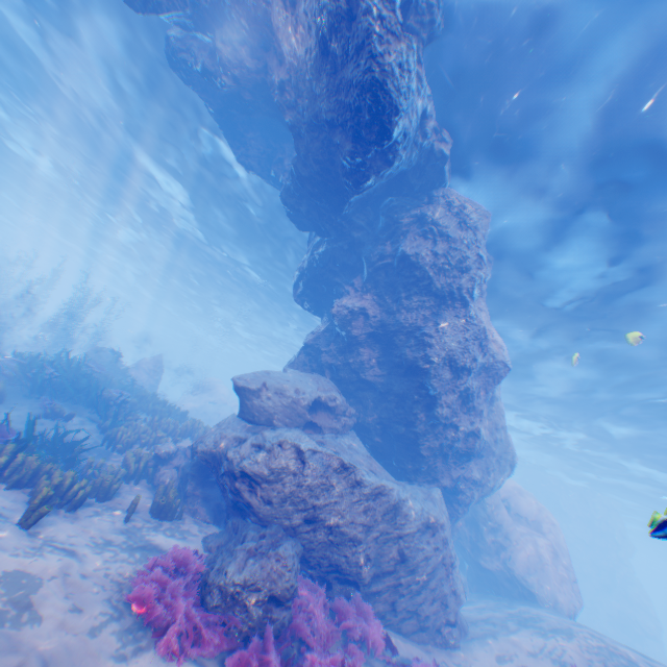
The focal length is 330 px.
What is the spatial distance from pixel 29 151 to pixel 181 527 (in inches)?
1134

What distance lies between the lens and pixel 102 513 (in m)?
7.60

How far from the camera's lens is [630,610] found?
28.8 metres

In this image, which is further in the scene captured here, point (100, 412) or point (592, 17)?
point (100, 412)

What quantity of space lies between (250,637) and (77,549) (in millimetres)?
3373

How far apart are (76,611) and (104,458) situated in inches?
226

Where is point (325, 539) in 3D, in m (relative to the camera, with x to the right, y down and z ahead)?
(-0.18, 4.65, 7.53)

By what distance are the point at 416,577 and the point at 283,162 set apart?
44.0ft

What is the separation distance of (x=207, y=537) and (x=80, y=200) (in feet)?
99.4

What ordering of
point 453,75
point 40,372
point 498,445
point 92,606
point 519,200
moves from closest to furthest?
point 92,606
point 453,75
point 519,200
point 40,372
point 498,445

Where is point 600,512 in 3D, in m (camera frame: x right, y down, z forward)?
(28.98, 19.38, 36.16)

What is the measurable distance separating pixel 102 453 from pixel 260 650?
8175mm

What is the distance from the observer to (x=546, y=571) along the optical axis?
14.8 meters

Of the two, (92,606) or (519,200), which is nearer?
(92,606)

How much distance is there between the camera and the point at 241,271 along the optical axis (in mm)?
25781

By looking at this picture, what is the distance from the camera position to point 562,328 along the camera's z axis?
50.6ft

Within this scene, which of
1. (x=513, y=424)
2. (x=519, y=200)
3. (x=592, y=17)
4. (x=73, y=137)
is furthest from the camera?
(x=513, y=424)

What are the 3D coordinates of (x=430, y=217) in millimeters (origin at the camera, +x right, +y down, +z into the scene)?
(3077, -3669, 10531)

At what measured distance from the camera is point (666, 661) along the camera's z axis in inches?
1064

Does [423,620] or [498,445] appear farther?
[498,445]

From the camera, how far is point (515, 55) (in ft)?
25.1

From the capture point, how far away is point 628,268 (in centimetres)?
1120

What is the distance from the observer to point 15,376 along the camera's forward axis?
1211 cm
